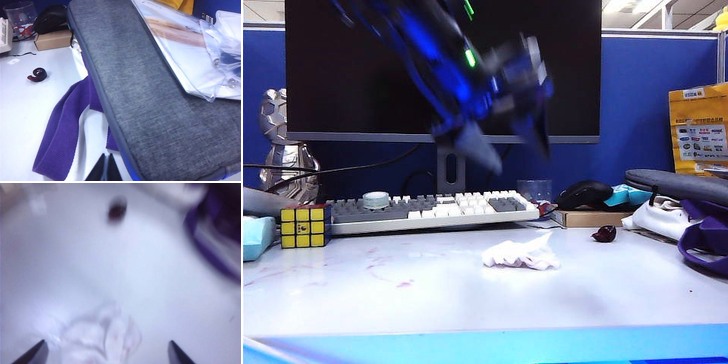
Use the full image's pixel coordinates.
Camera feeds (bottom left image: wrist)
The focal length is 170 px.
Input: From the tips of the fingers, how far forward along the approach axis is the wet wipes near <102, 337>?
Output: 76mm
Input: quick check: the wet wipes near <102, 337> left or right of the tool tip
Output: Left
